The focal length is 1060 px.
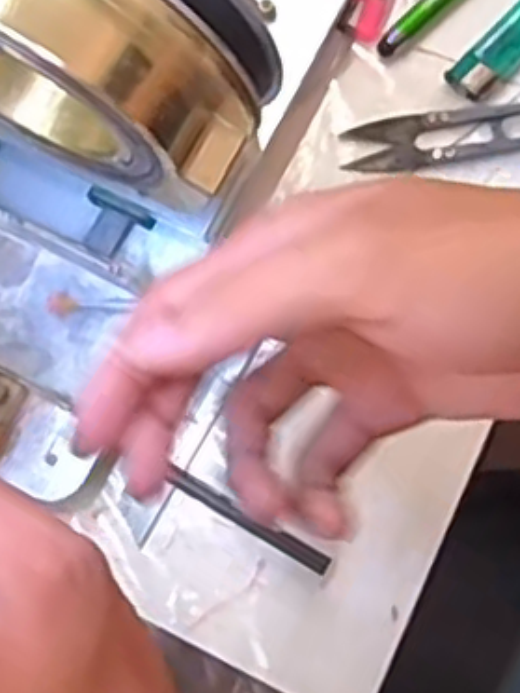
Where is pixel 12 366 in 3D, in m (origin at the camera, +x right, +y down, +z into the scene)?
(-0.093, 0.007, 0.402)

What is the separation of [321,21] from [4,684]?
312 mm

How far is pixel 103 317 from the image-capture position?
405 millimetres

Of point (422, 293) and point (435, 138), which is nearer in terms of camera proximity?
point (422, 293)

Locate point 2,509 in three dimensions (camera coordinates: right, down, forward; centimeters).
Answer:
(-5.3, 3.3, 22.3)

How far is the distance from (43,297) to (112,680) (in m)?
0.215

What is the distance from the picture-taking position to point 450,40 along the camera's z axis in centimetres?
44.3

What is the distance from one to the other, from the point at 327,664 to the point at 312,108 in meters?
0.219

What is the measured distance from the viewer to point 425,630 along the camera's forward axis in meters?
0.549

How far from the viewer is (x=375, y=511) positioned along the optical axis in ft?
1.298

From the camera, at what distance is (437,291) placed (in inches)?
8.70

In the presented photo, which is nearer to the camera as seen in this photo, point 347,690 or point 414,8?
point 347,690

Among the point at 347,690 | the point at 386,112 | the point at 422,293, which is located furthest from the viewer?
the point at 386,112

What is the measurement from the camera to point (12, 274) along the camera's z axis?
1.351 feet

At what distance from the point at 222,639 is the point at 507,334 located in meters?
0.218

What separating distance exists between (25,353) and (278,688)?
0.504 ft

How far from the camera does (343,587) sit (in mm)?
399

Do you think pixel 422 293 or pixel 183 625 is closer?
pixel 422 293

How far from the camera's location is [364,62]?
1.447ft

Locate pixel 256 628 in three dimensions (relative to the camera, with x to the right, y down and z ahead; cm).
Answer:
(-0.1, 10.2, 40.0)

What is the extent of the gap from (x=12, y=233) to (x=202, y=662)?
6.93 inches

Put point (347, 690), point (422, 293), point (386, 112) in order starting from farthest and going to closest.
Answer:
point (386, 112)
point (347, 690)
point (422, 293)

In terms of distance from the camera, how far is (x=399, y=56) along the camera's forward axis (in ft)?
1.449
